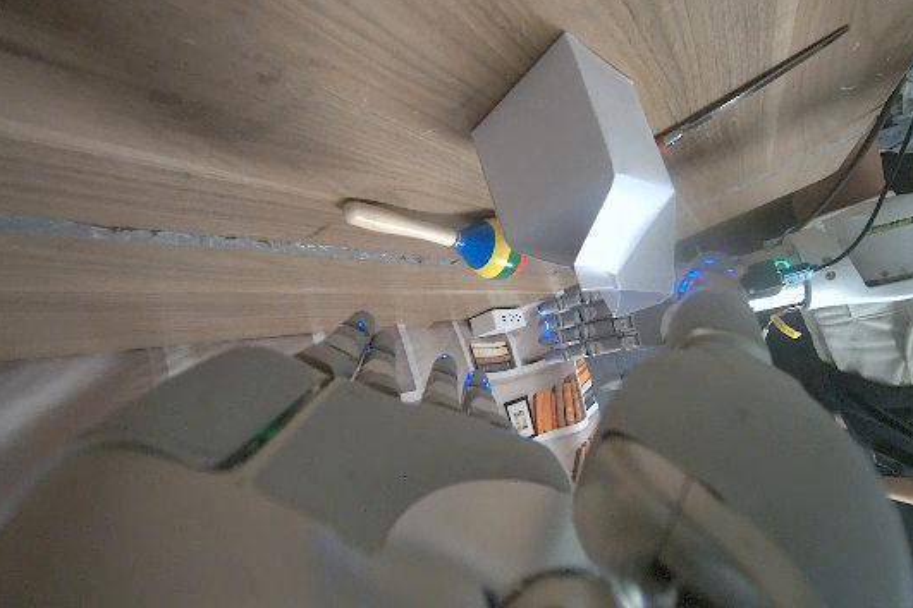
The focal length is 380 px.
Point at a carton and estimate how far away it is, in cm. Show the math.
Pixel: (575, 162)
Opposite edges: (495, 212), (655, 149)
Size in the image = √((655 - 495)² + (212 - 149)²) = 172 px
True size ≈ 9.1 cm
Distance = focal length · true size / size in the image = 380 · 9.1 / 172 = 20.1 cm
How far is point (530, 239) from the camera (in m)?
0.206
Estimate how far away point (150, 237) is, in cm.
24.2
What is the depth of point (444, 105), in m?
0.214
